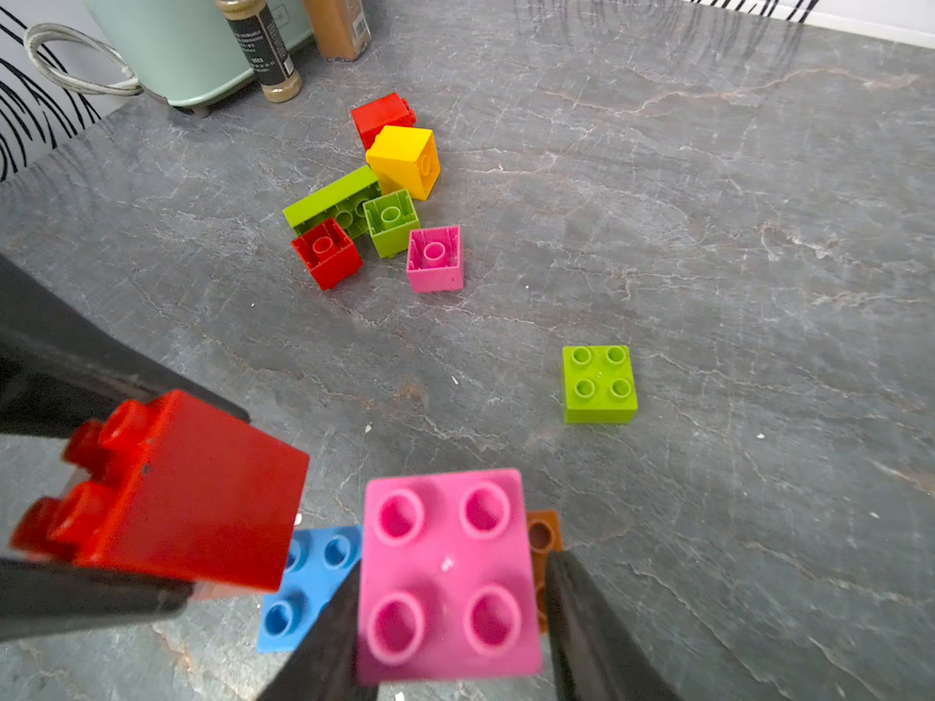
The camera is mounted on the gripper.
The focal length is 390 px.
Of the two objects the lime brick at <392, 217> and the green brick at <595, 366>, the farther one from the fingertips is the lime brick.
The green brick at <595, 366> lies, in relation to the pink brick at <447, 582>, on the right side of it in the image.
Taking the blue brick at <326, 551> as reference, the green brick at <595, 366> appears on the right side in the photo.
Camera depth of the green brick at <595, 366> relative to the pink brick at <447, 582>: farther.
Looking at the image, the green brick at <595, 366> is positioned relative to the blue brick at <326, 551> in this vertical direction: up.
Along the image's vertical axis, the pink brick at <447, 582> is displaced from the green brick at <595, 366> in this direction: down.
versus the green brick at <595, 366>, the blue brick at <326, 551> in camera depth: closer
